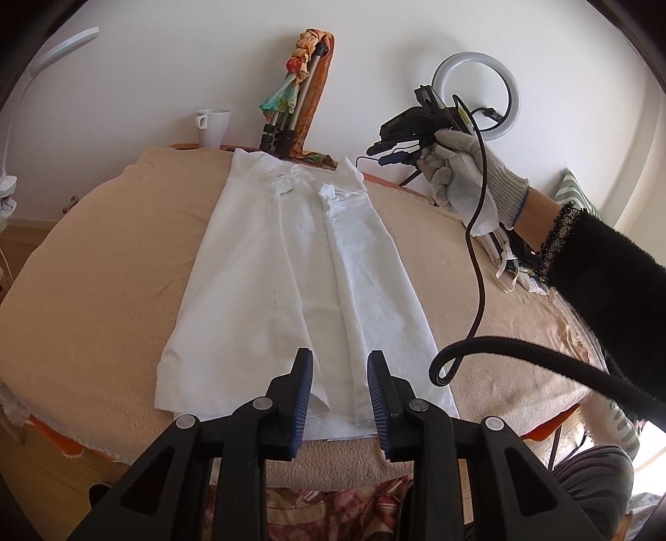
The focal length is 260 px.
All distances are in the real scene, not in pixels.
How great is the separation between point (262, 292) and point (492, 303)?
0.343 m

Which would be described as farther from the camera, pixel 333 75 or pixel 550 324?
pixel 333 75

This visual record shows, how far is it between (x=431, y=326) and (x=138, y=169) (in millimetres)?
532

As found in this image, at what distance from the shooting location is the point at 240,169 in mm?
384

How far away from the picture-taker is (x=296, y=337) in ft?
0.618

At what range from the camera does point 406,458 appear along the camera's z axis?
6.1 cm

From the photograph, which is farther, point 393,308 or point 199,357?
point 393,308

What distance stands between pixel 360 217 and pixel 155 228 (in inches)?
11.47

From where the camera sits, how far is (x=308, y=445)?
0.142m

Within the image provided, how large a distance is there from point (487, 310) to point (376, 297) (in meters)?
0.199

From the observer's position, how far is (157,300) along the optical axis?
180mm

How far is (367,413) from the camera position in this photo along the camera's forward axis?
0.155 m

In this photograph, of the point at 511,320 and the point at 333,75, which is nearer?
the point at 511,320

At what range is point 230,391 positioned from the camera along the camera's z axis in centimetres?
14.6

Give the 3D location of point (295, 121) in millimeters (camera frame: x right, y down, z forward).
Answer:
(-92, -372, 480)

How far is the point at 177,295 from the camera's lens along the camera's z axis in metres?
0.191

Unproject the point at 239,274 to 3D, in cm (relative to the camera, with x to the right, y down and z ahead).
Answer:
(-9.0, -1.2, 22.4)

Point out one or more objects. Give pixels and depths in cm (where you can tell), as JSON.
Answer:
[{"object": "beige towelling-covered table", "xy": [104, 266]}, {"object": "white cotton T-shirt", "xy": [291, 286], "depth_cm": 23.3}]
